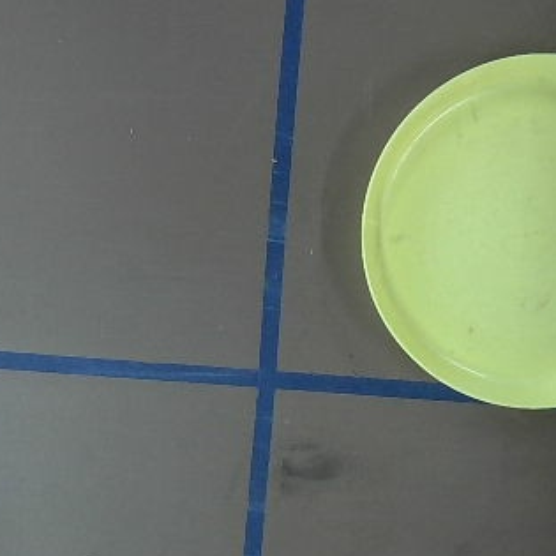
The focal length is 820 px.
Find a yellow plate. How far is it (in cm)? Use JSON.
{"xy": [539, 214], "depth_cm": 44.1}
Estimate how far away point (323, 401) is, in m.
0.454
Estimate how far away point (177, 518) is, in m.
0.461
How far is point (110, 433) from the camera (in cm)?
45.7
